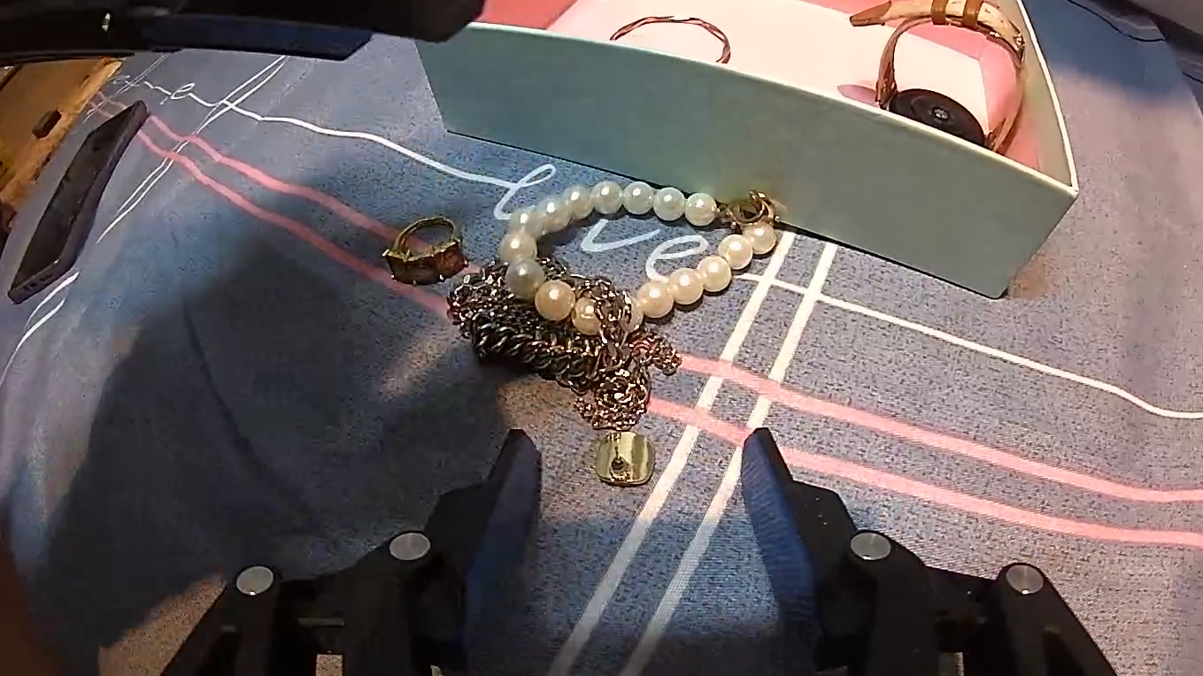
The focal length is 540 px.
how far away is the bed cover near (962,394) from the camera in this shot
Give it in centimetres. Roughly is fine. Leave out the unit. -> 12
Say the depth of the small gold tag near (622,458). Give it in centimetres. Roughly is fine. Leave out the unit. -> 12
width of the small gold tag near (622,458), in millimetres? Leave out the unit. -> 14
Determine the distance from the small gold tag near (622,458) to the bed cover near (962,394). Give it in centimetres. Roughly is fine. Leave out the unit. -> 9
